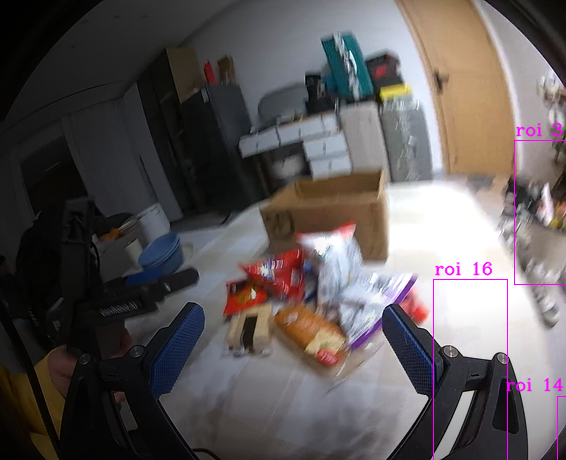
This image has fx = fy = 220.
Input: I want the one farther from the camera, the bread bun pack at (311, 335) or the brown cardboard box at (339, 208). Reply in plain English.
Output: the brown cardboard box
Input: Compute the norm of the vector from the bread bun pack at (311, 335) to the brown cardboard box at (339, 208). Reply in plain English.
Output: ~188 millimeters
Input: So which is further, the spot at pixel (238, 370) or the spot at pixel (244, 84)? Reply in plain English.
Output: The spot at pixel (244, 84) is the more distant one.
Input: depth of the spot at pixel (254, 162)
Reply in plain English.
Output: Approximately 2331 millimeters.
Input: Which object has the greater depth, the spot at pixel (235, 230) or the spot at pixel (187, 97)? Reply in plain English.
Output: the spot at pixel (187, 97)
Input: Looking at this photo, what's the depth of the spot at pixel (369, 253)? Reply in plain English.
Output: 339 millimeters, roughly.
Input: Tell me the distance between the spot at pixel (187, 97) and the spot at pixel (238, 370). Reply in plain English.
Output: That's roughly 3062 millimeters.
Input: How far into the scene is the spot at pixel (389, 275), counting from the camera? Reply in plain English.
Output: Depth: 312 millimeters.
